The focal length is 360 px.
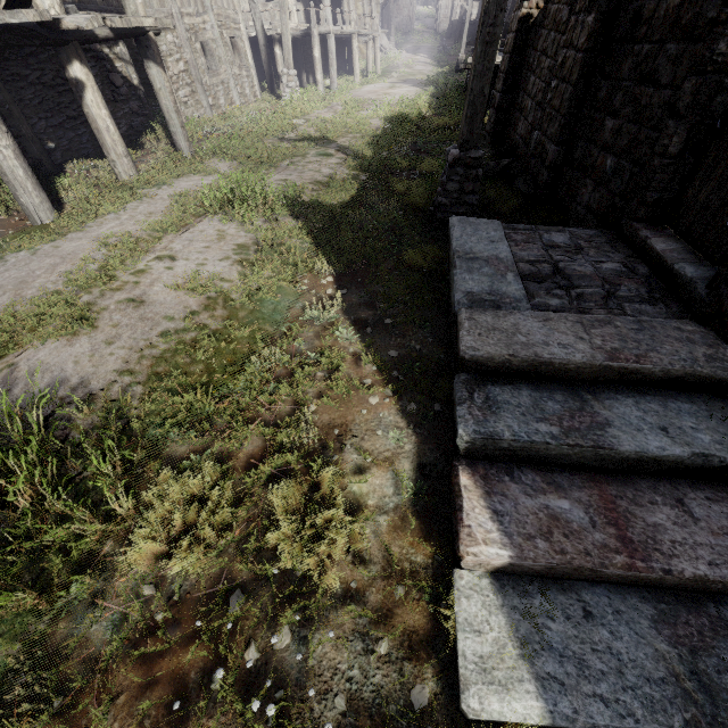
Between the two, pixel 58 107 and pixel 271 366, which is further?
pixel 58 107

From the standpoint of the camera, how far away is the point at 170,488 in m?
2.83

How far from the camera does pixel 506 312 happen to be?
3566 millimetres

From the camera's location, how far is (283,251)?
18.2 ft

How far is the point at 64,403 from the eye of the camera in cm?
324

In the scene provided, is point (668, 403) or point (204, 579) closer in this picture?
point (204, 579)

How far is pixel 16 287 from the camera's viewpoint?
4.63m

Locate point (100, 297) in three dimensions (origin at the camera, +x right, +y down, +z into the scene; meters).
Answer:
(-3.30, -0.83, 4.56)

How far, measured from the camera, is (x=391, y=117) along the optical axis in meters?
13.5

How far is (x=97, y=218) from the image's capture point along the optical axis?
616cm

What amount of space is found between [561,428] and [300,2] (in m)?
28.0

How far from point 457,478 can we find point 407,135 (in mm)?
12230

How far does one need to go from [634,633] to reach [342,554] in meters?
1.88

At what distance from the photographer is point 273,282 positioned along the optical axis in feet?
16.2

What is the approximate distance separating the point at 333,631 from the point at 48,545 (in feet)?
6.83

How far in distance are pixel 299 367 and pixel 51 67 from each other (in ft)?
34.4

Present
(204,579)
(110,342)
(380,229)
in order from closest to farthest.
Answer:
(204,579) < (110,342) < (380,229)

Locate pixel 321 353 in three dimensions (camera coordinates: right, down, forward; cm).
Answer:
(-49, -12, 418)

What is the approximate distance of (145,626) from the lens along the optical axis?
233cm

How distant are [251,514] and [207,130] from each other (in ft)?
43.6

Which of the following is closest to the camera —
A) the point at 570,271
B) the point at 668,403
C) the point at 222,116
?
the point at 668,403

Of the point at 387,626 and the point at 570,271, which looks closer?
the point at 387,626

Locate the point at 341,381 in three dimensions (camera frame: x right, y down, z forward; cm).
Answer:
(-24, 19, 389)
